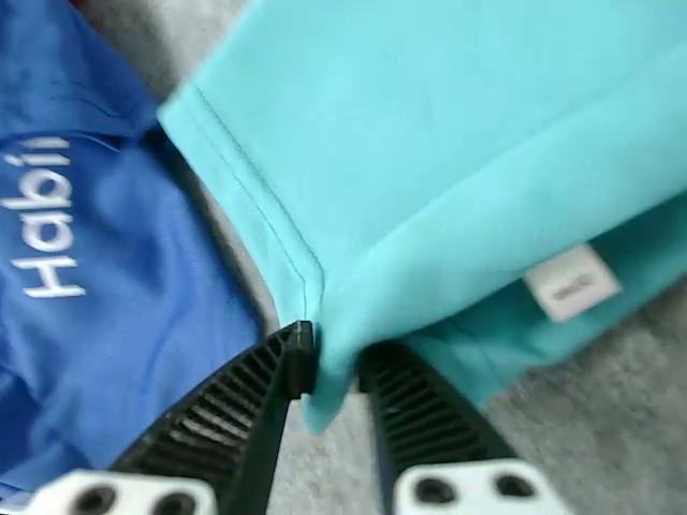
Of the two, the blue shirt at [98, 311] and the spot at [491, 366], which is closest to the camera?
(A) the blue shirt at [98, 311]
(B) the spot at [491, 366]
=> (B)
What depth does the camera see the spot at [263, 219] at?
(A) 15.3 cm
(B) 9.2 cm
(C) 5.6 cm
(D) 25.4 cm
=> (A)
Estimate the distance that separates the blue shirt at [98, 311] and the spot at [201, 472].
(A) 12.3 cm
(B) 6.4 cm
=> (A)
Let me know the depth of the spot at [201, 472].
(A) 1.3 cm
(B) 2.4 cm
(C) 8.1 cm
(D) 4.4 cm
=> (C)
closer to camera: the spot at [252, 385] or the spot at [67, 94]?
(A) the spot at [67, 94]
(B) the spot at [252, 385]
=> (B)
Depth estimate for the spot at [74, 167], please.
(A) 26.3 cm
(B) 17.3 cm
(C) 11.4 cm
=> (B)
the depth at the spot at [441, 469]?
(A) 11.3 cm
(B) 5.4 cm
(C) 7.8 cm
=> (C)
